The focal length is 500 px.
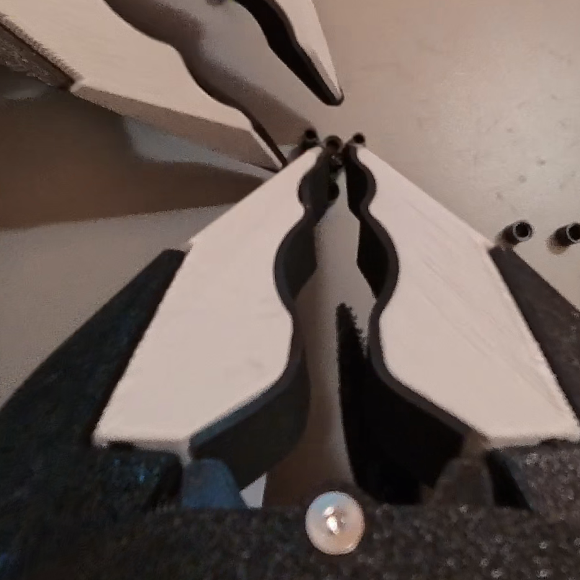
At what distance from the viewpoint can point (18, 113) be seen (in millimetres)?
175

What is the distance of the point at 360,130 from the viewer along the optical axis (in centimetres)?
17.3

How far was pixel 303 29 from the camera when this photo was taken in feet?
0.430

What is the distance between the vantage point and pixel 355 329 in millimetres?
170

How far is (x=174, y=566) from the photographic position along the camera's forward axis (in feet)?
0.182

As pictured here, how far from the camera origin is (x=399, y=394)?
71mm

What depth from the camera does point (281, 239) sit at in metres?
0.098

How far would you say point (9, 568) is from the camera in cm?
6.1

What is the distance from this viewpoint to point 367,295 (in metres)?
0.171
